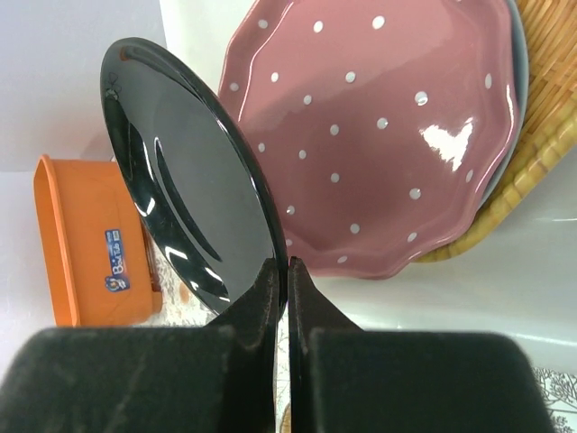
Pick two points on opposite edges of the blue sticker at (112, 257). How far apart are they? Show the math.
Real span ≈ 11.8 cm
Edges: (107, 230), (118, 290)
Span in pixels = √((118 − 107)² + (290 − 230)²) = 61 px
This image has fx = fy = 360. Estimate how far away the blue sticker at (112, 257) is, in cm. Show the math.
Distance from the camera = focal length × real span ÷ span in pixels = 360 × 11.8 ÷ 61 = 69.6 cm
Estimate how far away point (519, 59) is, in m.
0.157
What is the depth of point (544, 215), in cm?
22.3
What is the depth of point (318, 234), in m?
0.240
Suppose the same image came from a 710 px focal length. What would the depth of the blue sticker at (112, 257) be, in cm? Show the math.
Distance from the camera = focal length × real span ÷ span in pixels = 710 × 11.8 ÷ 61 = 137.3 cm
